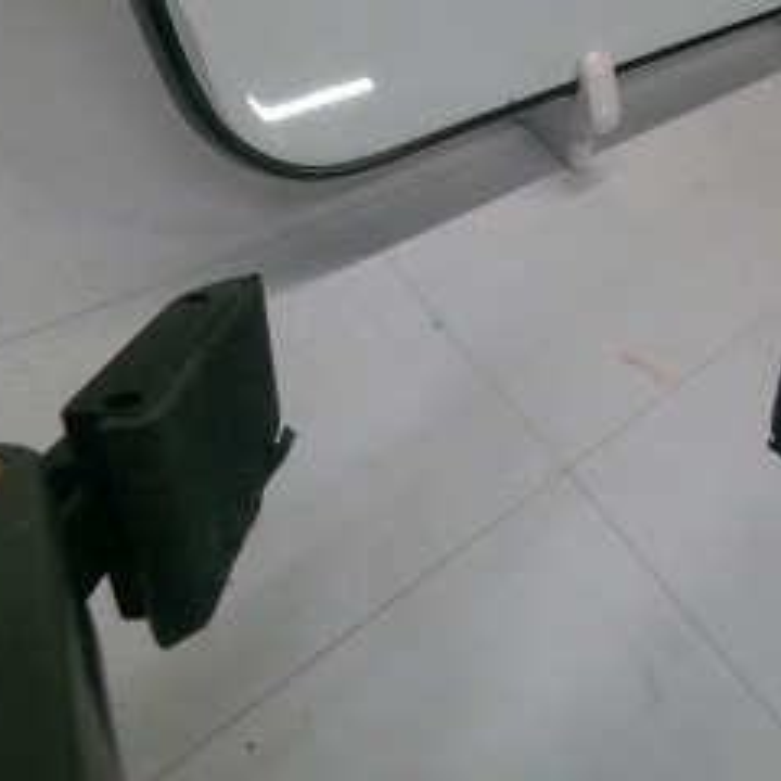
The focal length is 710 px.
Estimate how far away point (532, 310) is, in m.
0.20
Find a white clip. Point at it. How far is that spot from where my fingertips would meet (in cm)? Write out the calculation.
Where the fingertips would meet: pixel (516, 360), depth ~ 10.8 cm
White clip: pixel (567, 122), depth ~ 21.7 cm
Ahead = object depth - fingertip depth = 21.7 - 10.8 = 10.9 cm
Right of the fingertips ~ 2.1 cm
Down from the fingertips ~ -7.8 cm
Total distance = sqrt(ahead**2 + right**2 + down**2) = sqrt(10.9**2 + 2.1**2 + (-7.8)**2) = 13.6 cm
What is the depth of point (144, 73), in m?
0.20
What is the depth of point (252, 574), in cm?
14.0
